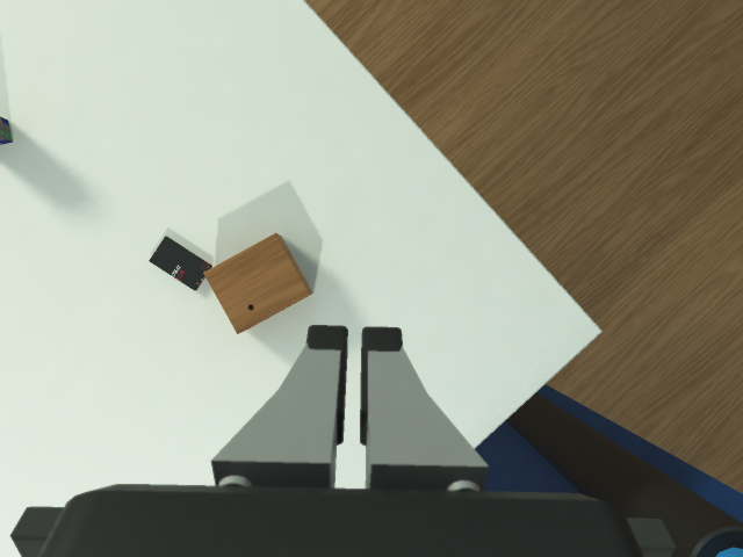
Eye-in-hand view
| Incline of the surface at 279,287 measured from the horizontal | 0 degrees |
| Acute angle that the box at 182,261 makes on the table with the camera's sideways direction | 33 degrees |
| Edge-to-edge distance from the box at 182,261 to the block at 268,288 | 0.5 centimetres |
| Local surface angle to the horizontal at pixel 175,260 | 0 degrees |
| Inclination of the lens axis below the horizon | 89 degrees |
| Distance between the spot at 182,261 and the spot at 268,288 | 9.4 centimetres |
